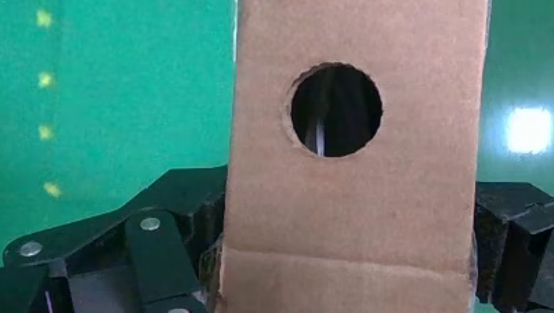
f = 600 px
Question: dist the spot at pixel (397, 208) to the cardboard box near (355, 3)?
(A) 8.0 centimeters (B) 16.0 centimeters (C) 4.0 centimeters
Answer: (C) 4.0 centimeters

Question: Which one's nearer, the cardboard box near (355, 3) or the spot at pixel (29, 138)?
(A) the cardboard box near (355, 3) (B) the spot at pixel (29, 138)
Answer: (A) the cardboard box near (355, 3)

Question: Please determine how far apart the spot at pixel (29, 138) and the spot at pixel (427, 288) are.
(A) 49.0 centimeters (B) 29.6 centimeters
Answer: (A) 49.0 centimeters

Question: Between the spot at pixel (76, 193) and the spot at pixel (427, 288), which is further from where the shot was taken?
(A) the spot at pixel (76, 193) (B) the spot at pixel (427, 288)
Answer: (A) the spot at pixel (76, 193)

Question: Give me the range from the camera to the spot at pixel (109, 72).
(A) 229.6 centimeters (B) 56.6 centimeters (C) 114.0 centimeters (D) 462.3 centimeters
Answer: (B) 56.6 centimeters

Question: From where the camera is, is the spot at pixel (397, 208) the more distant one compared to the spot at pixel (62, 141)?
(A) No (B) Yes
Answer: (A) No

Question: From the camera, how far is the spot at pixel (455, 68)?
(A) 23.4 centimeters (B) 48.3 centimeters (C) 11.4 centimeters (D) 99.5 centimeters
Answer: (C) 11.4 centimeters

